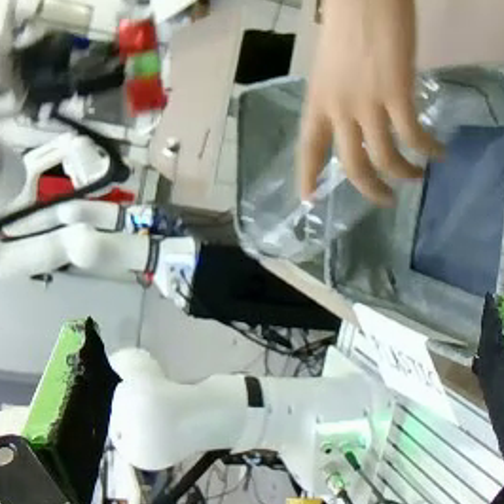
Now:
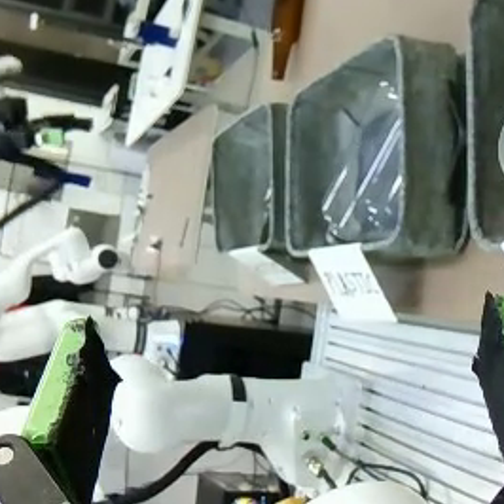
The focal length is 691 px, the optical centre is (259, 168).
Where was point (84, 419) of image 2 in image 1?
on the gripper
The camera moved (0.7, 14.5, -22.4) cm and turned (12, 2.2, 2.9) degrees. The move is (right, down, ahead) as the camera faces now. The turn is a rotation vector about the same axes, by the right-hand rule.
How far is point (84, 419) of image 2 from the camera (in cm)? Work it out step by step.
In image 1: it moves with the camera, so can't triangulate
Estimated depth ≈ 12.5 cm
